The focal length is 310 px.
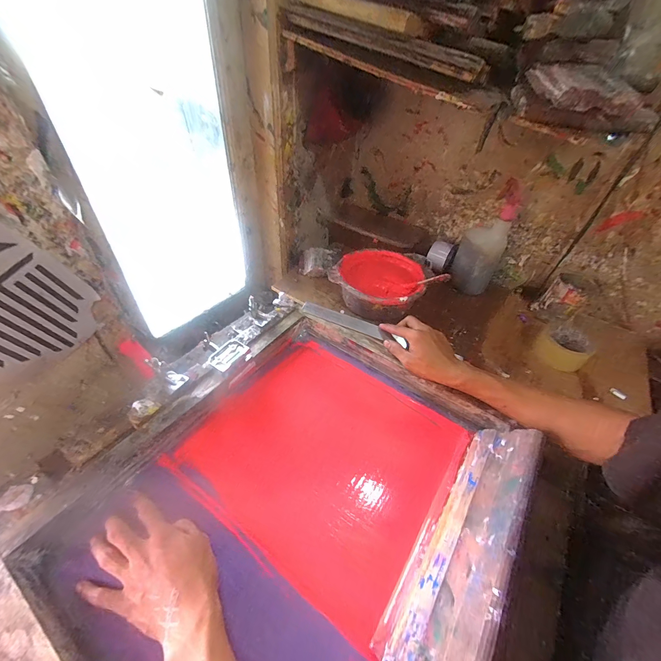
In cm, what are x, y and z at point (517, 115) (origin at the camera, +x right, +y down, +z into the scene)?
(24.0, -27.5, 39.6)

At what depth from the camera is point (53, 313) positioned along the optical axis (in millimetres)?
415

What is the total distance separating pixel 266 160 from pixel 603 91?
55.2 cm

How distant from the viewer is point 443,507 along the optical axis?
0.40 meters

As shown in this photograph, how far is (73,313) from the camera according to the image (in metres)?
0.44

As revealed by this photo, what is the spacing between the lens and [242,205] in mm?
717

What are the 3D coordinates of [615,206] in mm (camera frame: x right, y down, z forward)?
(561, -244, 608)

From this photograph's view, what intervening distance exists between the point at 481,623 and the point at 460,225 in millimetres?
776

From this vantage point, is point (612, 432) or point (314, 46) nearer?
point (612, 432)

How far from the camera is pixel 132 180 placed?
1558mm

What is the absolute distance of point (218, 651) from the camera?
0.907ft

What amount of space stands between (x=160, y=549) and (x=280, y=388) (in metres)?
0.26

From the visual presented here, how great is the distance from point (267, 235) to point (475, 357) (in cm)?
57.1

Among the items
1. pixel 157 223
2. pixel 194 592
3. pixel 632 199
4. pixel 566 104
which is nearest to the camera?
pixel 194 592

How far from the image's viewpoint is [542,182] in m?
0.65

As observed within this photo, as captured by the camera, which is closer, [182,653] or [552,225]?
[182,653]

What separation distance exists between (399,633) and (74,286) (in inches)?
22.30

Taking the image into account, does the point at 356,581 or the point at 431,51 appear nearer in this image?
the point at 356,581

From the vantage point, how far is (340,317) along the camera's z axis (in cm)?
60.4

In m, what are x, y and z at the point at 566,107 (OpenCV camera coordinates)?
(0.280, -0.264, 0.366)

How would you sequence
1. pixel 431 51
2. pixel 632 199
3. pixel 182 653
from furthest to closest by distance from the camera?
pixel 632 199, pixel 431 51, pixel 182 653

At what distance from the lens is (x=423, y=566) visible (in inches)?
13.72

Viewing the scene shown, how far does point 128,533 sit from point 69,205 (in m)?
0.40
